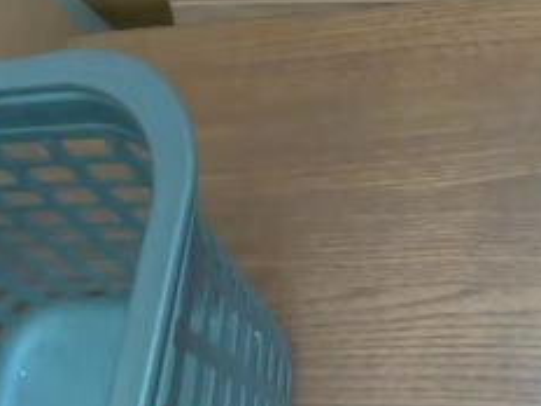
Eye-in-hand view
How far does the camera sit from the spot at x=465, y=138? Somewhere near 0.568 meters.
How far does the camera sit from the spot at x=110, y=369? Somewhere near 0.588 meters.
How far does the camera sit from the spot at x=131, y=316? Somewhere near 0.275 meters.
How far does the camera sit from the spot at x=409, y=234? Somewhere near 0.551 meters.
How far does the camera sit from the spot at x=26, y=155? Somewhere near 0.384 meters.
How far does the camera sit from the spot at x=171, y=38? Somewhere near 0.716 meters.
